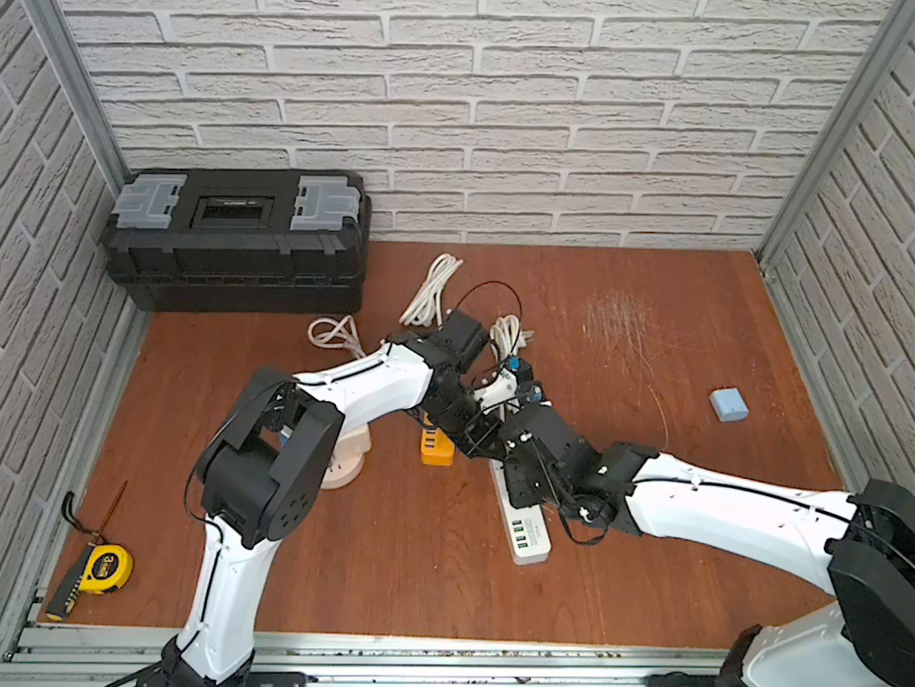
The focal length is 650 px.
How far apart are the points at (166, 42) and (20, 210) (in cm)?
32.0
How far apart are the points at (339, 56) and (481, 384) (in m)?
0.537
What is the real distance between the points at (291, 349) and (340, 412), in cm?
54.8
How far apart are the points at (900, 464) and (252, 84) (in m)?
1.114
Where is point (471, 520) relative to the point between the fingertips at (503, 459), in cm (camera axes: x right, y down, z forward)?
-4.8, 8.1, -2.2
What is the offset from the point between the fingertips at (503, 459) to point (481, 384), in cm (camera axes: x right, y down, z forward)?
-3.8, -11.5, -6.8
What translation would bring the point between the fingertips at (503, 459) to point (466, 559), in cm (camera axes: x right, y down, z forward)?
-5.6, 12.4, -5.4
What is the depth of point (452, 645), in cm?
81.8
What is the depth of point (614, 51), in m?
0.968
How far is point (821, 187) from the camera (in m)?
1.105
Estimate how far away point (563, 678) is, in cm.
78.9
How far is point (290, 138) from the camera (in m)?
1.093
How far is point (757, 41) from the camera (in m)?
0.954
